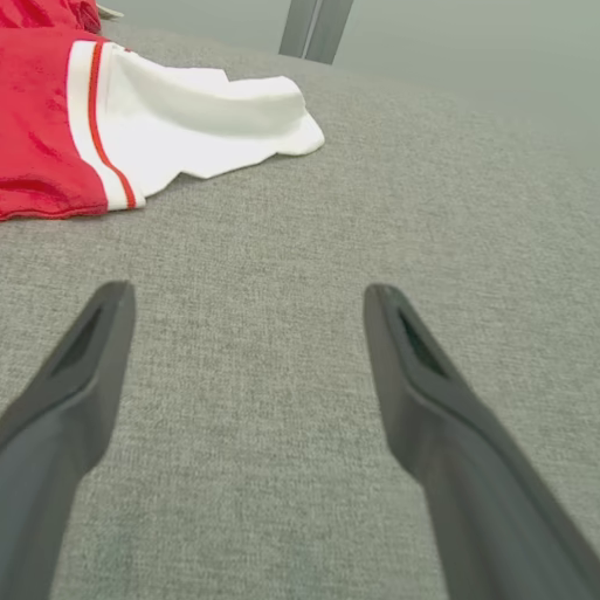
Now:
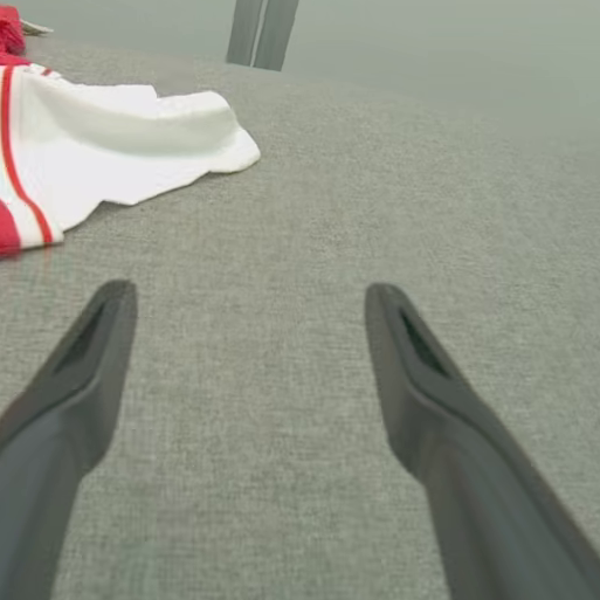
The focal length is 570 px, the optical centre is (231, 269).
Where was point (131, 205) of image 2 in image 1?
[205, 178]
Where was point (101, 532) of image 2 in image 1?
[183, 464]
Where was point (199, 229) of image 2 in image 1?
[268, 205]
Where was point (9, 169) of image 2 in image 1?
[95, 137]
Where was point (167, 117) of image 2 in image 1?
[241, 99]
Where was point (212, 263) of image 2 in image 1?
[280, 236]
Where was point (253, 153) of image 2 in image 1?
[317, 139]
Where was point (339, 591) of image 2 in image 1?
[398, 536]
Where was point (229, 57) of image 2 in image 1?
[282, 50]
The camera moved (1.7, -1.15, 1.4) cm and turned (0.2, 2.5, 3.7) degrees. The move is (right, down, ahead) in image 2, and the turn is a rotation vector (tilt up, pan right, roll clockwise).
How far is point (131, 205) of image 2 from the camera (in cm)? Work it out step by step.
Same point in image 1: (205, 178)
Lens distortion: small
Corrected for the turn = (205, 178) rotated by (-0.2, -2.5, -3.7) degrees = (174, 182)
Disparity in x = 174 − 131 = 43 px
Pixels from centre = 174 − 231 = -57 px
Depth = (focal length × move right − pixels from centre × move ahead) ÷ disparity = (570 × 1.7 − (-57) × 1.4) ÷ 43 = (969 − (-79.8)) ÷ 43 = 1048.8 ÷ 43 = 24.4 cm
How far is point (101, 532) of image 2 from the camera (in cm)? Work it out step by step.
Same point in image 1: (183, 464)
Lens distortion: small
Corrected for the turn = (183, 464) rotated by (-0.2, -2.5, -3.7) degrees = (171, 471)
Disparity in x = 171 − 101 = 70 px
Pixels from centre = 171 − 231 = -60 px
Depth = (focal length × move right − pixels from centre × move ahead) ÷ disparity = (570 × 1.7 − (-60) × 1.4) ÷ 70 = (969 − (-84)) ÷ 70 = 1053 ÷ 70 = 15.0 cm
